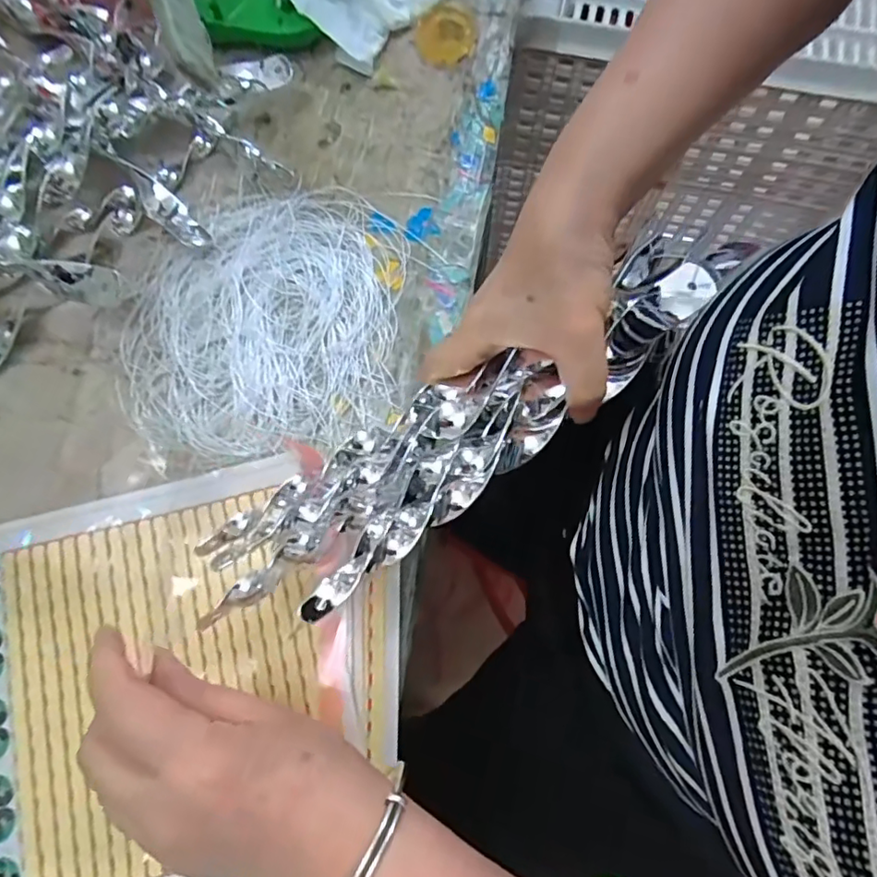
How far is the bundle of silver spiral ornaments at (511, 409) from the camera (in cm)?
29.3
